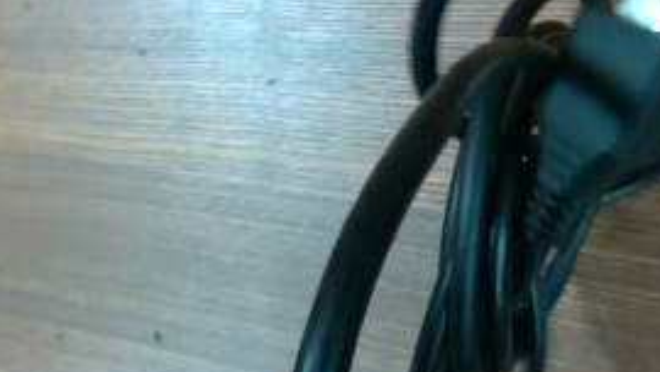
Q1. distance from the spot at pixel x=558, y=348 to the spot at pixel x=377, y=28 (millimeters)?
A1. About 133 mm.

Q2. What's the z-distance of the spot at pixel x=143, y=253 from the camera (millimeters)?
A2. That's 356 mm.

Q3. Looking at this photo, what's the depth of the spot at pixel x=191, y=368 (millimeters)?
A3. Roughly 348 mm from the viewpoint.

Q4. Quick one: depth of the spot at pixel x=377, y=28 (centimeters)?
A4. The spot at pixel x=377, y=28 sits about 30 cm away.

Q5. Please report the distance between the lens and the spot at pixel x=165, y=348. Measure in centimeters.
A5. It's 35 cm away.

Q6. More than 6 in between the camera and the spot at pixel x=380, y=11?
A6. Yep.

